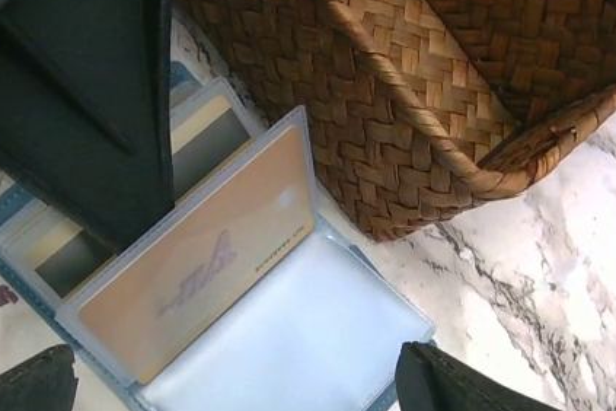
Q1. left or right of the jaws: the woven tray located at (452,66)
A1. right

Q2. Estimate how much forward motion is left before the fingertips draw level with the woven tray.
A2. roughly 15.4 centimetres

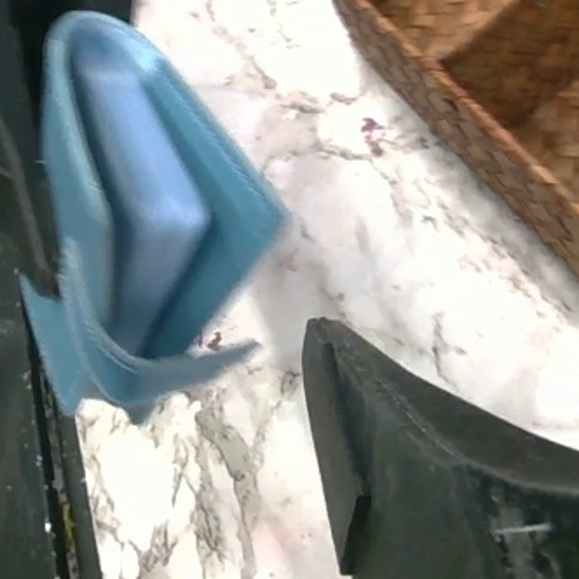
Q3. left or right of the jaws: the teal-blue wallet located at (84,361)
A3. left

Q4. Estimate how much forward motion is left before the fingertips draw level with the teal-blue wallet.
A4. roughly 1.4 centimetres

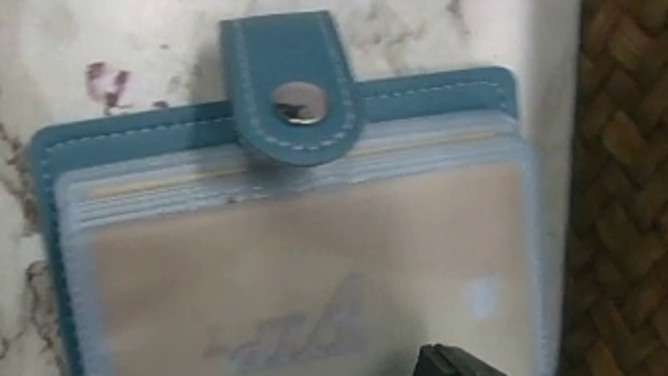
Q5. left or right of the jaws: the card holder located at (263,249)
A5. right

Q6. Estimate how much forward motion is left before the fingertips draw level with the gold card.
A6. roughly 0.7 centimetres

